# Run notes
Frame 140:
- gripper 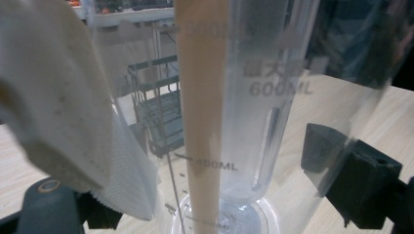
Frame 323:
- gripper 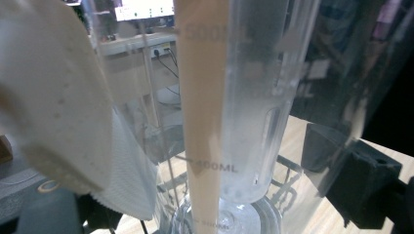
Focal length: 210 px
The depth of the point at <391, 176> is 6.4 centimeters.
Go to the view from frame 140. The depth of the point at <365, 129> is 32.2 centimeters.
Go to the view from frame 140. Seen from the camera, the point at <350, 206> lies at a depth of 7.1 centimeters.
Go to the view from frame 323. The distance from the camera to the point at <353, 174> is 7.0 centimeters.
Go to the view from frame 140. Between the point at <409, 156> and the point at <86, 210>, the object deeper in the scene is the point at <409, 156>.
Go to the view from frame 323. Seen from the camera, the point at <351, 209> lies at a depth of 7.0 centimeters.
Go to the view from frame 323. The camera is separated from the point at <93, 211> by 6.7 centimeters.
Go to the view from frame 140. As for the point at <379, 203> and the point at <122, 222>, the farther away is the point at <122, 222>.
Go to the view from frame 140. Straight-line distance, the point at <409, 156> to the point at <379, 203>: 28.3 centimeters.
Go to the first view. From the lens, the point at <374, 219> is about 6.8 centimeters away.
